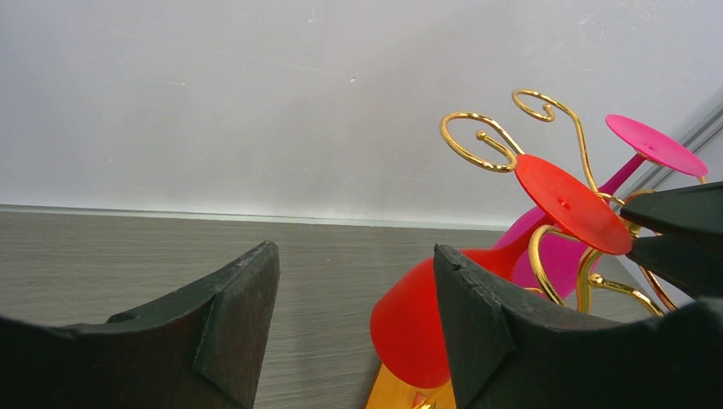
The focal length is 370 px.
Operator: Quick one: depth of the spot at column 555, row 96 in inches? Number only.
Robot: 22.2
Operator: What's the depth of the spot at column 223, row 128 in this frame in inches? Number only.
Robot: 18.0
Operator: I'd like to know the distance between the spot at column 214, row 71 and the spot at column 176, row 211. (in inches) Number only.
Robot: 8.7
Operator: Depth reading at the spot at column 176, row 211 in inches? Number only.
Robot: 20.6
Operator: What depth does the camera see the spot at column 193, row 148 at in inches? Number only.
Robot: 18.4
